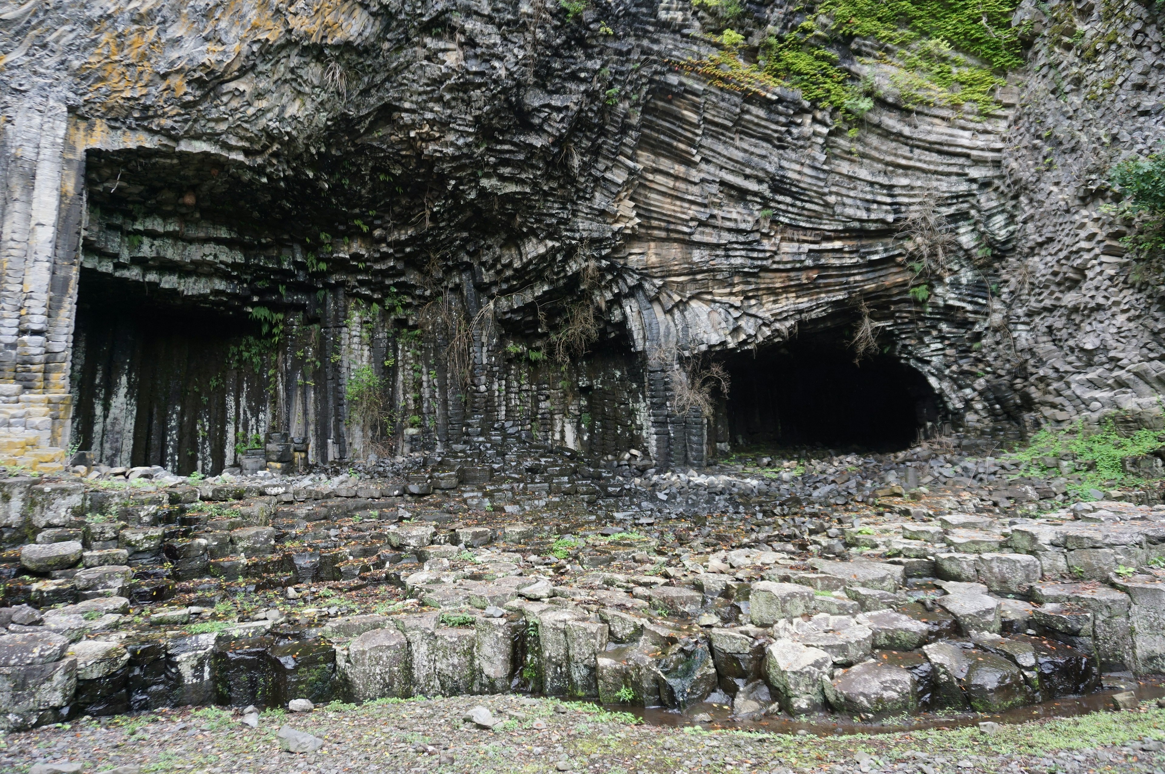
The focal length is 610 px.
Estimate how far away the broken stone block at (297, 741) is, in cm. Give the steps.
Edges: (277, 731), (320, 748)
Actual span ≈ 25.0 cm
Span in pixels = √((320 - 277)² + (748 - 731)²) = 46 px
Distance from the camera = focal length · actual span / span in pixels = 610 · 25.0 / 46 = 331.5 cm
